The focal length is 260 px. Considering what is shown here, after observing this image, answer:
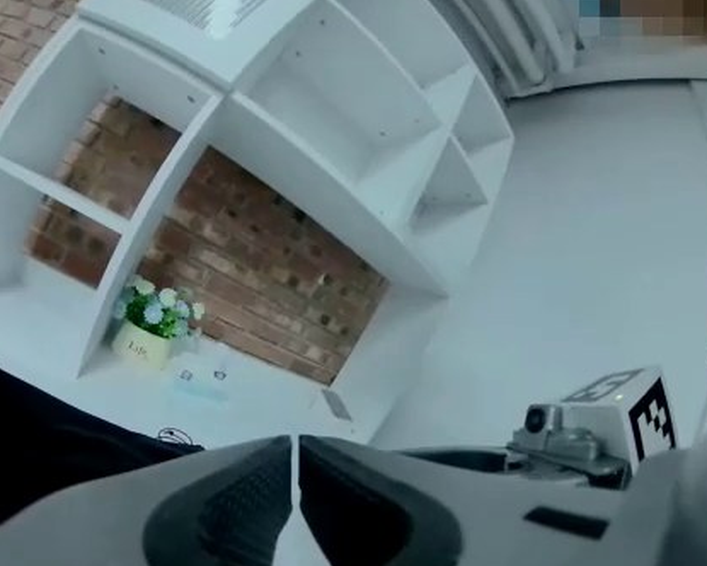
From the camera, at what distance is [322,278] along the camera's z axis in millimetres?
824

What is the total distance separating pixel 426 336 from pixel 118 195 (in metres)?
0.89

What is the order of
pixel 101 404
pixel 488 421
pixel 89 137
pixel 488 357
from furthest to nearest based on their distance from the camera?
pixel 488 357 > pixel 488 421 > pixel 89 137 > pixel 101 404

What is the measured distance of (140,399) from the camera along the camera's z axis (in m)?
0.31

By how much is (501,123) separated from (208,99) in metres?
0.91

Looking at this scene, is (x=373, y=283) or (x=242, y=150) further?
(x=373, y=283)

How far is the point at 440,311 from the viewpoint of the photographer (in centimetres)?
73.4

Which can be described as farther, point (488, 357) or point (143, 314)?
point (488, 357)

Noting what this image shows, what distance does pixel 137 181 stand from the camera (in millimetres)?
469

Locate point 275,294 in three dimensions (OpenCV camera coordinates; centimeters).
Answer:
(-23.1, 3.1, 73.7)

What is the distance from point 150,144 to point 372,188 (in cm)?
57.7

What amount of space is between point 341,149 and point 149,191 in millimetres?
561

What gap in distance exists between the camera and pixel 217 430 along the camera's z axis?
14.86 inches

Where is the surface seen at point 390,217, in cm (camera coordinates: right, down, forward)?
(8.2, -14.0, 55.8)

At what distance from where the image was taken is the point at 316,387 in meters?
0.78

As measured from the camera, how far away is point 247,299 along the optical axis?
2.261ft

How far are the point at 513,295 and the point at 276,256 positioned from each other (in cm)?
88.6

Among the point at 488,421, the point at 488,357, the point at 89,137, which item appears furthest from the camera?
the point at 488,357

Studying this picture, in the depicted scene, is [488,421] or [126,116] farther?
[488,421]

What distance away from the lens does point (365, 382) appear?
0.77 metres

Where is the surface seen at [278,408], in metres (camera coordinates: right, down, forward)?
(-0.194, 0.340, 0.623)

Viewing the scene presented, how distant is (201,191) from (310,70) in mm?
432

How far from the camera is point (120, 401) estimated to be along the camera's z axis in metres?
0.27
